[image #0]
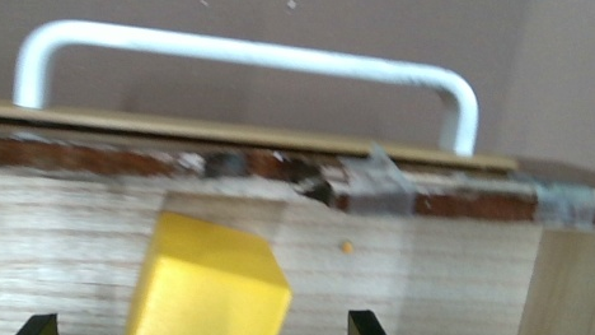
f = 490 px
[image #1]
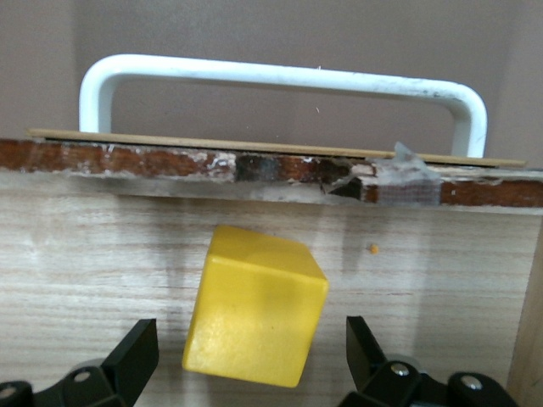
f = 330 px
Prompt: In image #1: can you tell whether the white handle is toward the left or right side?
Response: left

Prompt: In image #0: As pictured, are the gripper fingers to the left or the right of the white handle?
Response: left

